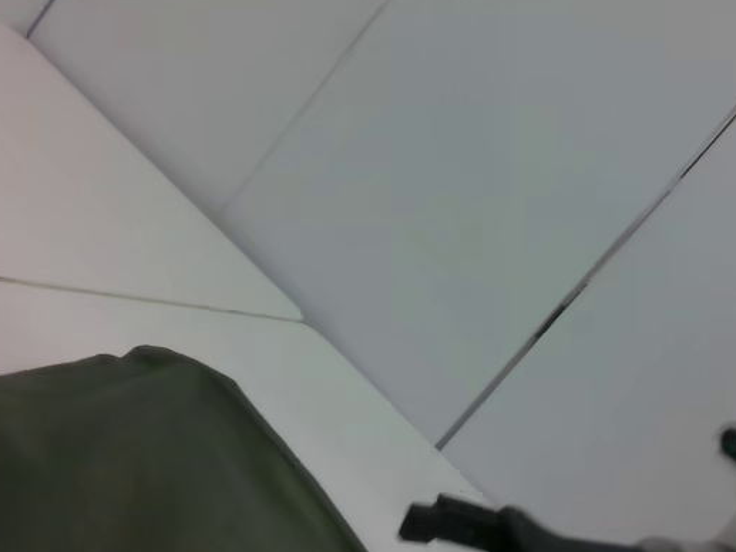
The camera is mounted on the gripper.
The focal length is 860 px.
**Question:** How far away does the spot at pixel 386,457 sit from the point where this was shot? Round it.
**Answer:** 74 centimetres.

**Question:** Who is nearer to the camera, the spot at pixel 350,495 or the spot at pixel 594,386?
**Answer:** The spot at pixel 350,495.

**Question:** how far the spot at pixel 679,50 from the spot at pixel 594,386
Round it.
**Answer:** 32 centimetres.

